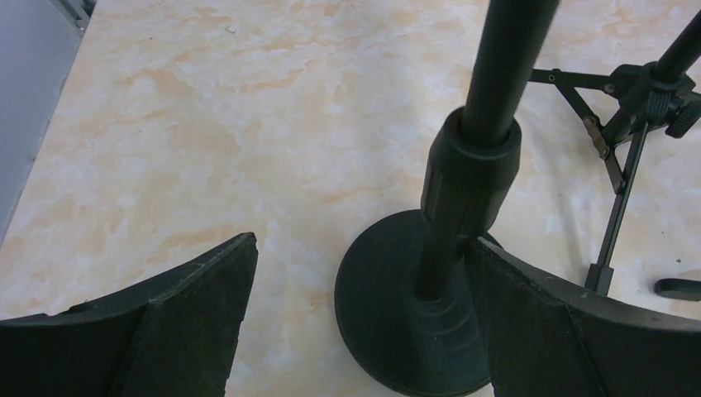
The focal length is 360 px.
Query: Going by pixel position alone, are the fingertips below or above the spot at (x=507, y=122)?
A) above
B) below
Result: B
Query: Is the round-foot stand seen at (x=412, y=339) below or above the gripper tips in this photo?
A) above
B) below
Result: B
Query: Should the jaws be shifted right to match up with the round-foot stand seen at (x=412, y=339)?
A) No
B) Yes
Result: B
